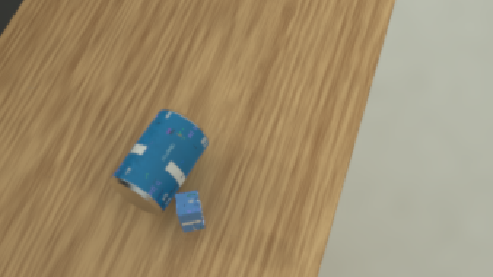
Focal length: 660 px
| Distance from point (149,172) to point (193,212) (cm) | 6.8cm |
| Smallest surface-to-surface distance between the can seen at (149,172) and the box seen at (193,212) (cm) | 0.9cm |
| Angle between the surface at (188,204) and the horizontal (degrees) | 1 deg |
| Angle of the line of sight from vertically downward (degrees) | 26 deg |
